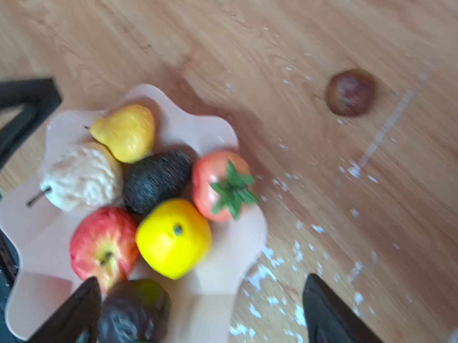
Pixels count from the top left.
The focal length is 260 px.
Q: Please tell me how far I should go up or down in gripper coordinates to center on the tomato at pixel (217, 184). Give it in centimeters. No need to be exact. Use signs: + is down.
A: 4
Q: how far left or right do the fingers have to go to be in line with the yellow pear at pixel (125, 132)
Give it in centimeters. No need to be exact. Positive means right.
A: -7
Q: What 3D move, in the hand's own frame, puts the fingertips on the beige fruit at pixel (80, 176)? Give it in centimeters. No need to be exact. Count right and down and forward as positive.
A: -10, 4, 13
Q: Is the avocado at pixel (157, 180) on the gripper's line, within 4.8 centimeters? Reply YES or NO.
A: NO
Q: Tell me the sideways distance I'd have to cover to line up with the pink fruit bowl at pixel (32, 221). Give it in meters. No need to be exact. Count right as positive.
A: -0.17
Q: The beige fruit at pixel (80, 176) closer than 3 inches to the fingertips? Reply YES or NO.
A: NO
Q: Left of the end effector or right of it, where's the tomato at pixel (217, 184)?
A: right
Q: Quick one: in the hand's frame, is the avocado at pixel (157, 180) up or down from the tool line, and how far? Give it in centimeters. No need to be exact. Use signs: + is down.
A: 6
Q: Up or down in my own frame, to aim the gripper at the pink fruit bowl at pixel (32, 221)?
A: down
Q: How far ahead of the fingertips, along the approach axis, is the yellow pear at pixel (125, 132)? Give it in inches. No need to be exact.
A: 6
